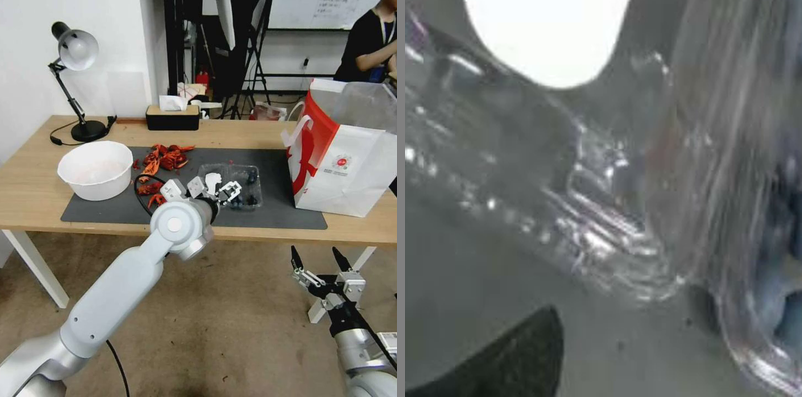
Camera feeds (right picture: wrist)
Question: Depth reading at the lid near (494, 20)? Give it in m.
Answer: approximately 0.15 m

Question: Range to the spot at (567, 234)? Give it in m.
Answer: approximately 0.16 m

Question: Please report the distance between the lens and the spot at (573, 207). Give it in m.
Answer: approximately 0.16 m

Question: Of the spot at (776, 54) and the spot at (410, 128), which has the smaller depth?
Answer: the spot at (410, 128)

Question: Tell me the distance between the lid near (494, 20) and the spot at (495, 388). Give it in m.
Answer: approximately 0.07 m

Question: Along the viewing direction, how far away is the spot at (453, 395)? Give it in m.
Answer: approximately 0.10 m

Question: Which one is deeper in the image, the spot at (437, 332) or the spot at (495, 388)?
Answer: the spot at (437, 332)

